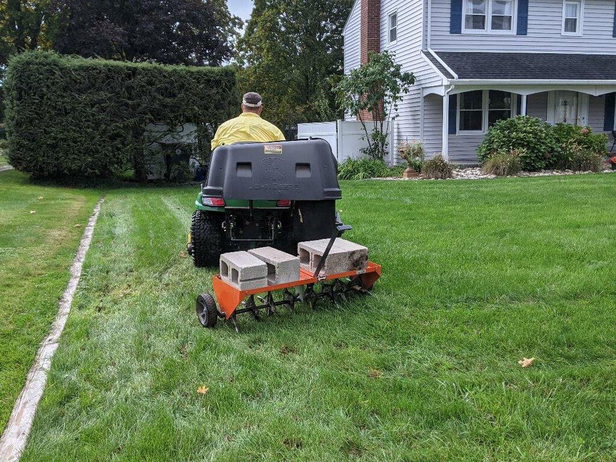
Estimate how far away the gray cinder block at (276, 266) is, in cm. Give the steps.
Edge pixels: (248, 251), (298, 279)
Real size ≈ 41.4 cm
Size in the image = √((298 - 248)² + (279 - 251)²) = 57 px
Focal length ≈ 530 px
Distance = focal length · real size / size in the image = 530 · 41.4 / 57 = 384.9 cm
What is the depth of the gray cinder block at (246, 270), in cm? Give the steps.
Edge pixels: (219, 270), (267, 270)
Real size ≈ 33.5 cm
Size in the image = 267 - 219 = 48 px
Distance = focal length · real size / size in the image = 530 · 33.5 / 48 = 369.9 cm
